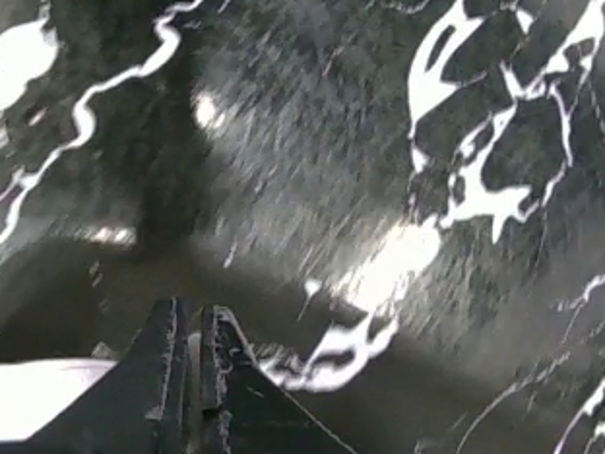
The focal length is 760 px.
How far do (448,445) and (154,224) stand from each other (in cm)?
10.9

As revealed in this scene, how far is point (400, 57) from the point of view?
0.532ft

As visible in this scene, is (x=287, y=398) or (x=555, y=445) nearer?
(x=287, y=398)

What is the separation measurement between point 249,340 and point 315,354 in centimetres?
1.8

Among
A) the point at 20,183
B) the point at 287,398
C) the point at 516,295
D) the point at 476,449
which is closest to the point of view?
the point at 287,398

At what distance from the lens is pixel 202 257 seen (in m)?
0.171

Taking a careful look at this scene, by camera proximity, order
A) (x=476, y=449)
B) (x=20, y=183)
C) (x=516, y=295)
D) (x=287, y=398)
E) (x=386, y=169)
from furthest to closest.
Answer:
(x=476, y=449) → (x=516, y=295) → (x=386, y=169) → (x=20, y=183) → (x=287, y=398)

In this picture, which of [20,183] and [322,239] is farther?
[322,239]

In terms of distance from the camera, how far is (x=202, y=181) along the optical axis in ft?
0.535

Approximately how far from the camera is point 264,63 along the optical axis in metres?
0.155

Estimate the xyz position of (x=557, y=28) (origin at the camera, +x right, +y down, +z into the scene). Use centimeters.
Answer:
(5.4, -4.3, 16.9)

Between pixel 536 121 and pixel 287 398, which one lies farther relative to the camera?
pixel 536 121

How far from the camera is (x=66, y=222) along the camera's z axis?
15.9cm

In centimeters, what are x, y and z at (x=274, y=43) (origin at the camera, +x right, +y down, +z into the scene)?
(-0.6, -3.7, 15.4)

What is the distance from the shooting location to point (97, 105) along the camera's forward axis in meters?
0.150

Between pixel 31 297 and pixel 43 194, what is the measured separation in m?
0.026

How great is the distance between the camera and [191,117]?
156 millimetres

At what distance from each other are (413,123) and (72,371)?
0.321 feet

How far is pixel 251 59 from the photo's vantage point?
0.154 m

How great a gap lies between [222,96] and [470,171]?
0.061 metres

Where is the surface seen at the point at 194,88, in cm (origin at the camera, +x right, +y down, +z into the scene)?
(-2.2, -2.8, 15.3)

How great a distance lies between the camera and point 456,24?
16.2cm

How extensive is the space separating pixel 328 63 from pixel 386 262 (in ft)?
0.170
